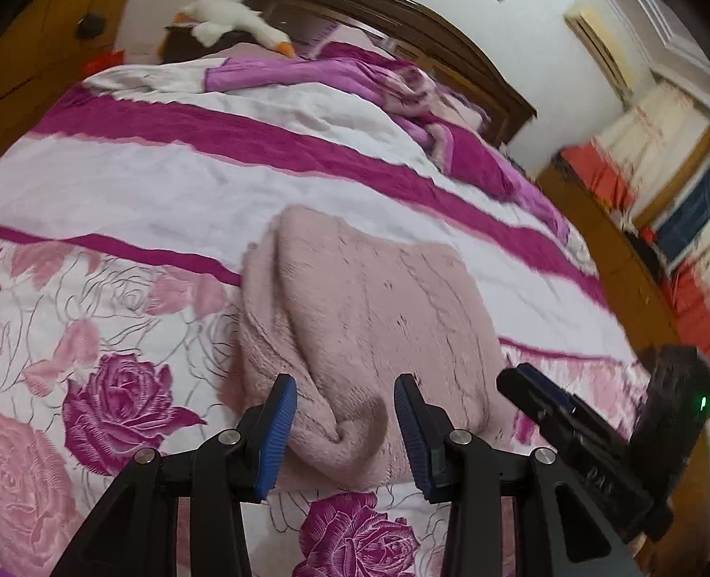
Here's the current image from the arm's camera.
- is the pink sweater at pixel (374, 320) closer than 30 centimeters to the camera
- yes
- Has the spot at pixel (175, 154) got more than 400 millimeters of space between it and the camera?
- no
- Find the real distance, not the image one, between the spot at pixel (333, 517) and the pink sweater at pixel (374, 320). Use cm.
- 13.1 centimeters
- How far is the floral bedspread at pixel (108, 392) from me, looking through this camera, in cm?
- 12.1 centimeters
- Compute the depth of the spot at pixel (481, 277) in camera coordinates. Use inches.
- 15.9 inches
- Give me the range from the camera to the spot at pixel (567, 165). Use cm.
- 176.2 centimeters
